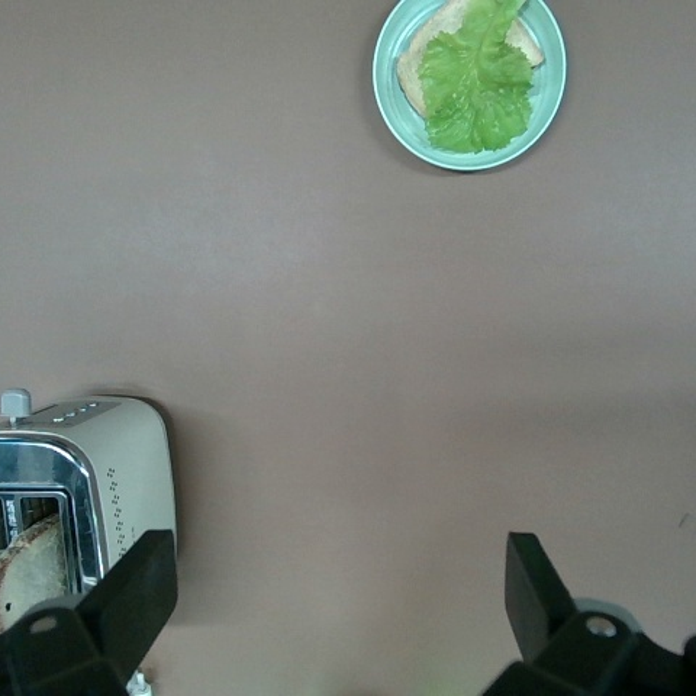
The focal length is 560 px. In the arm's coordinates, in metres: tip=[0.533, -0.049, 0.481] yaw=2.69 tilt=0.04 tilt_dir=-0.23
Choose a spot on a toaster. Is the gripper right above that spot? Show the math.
Toaster: at (86, 460)
Going straight down, the gripper lands at: (383, 367)
Gap right in the image: about -0.267 m
Gap up in the image: about -0.062 m
Image right, in the arm's axes = (cos(yaw), sin(yaw)) = (cos(2.69), sin(2.69)) = (-0.900, 0.436)
Image up, in the arm's axes = (-sin(yaw), cos(yaw)) = (-0.436, -0.900)
Move = gap right * image right + gap up * image up = -0.267 * (-0.900, 0.436) + (-0.062) * (-0.436, -0.900) = (0.267, -0.061) m
Target = tip + move = (0.533, -0.049) + (0.267, -0.061) = (0.800, -0.110) m
Distance to move = sqrt(0.267^2 + (-0.061)^2) = 0.274 m
Lined up (within 0.02 m)? 0.274 >= 0.02, so no
